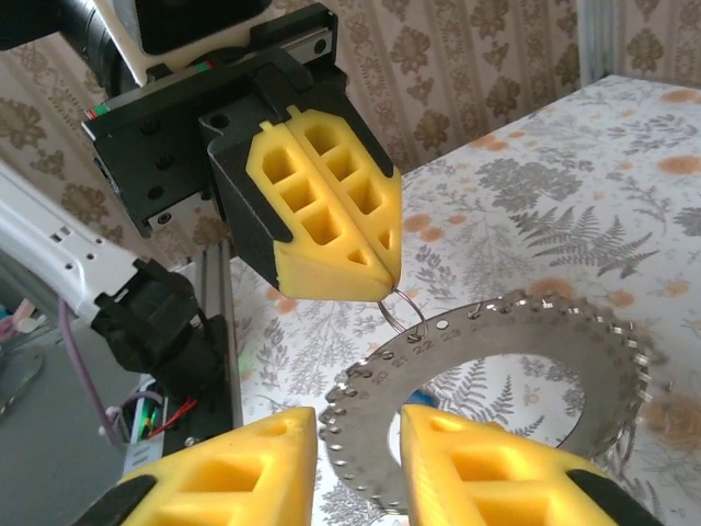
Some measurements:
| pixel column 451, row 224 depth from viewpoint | 54.6 cm |
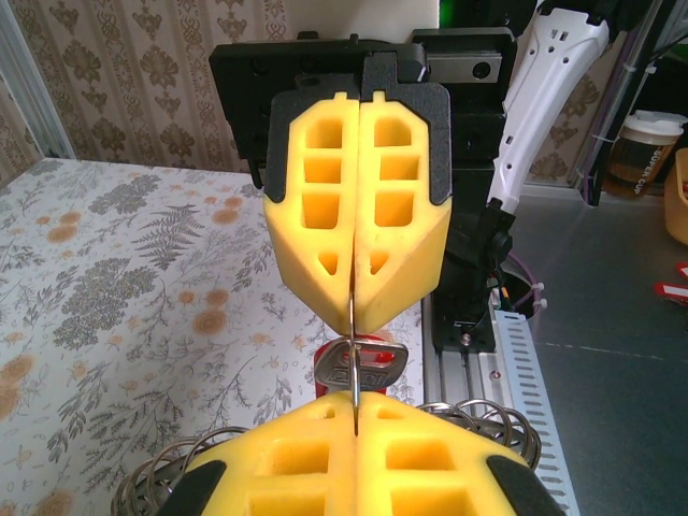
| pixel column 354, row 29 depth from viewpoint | 14.5 cm |
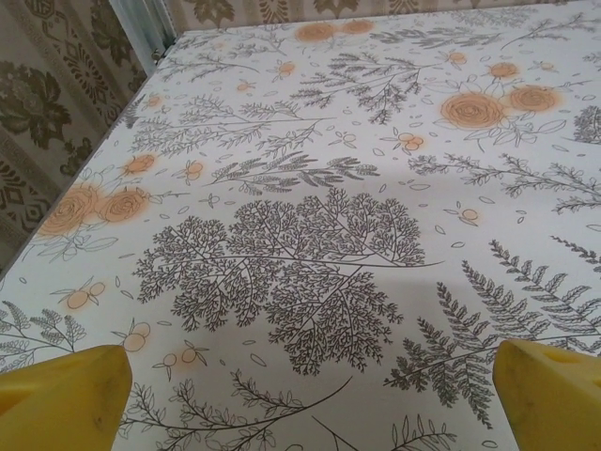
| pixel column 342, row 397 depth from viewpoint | 14.9 cm |
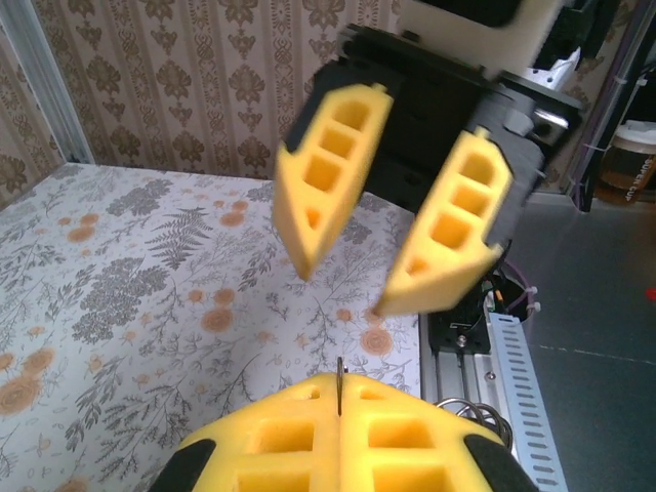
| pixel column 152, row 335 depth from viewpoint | 48.8 cm |
